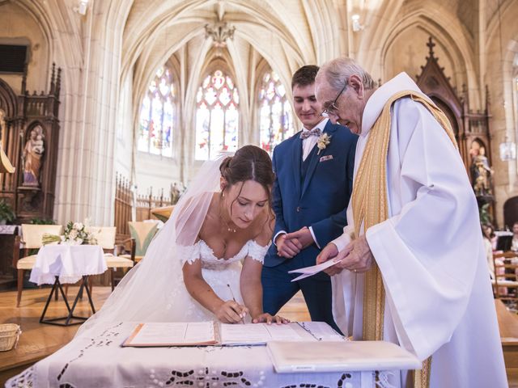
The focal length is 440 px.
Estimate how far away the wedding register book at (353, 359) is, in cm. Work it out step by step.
Edge pixels: (270, 358), (414, 355)
Real size ≈ 31.4 cm
Size in the image = √((414 − 270)² + (358 − 355)²) = 144 px
Depth = focal length × real size / size in the image = 440 × 31.4 / 144 = 95.9 cm
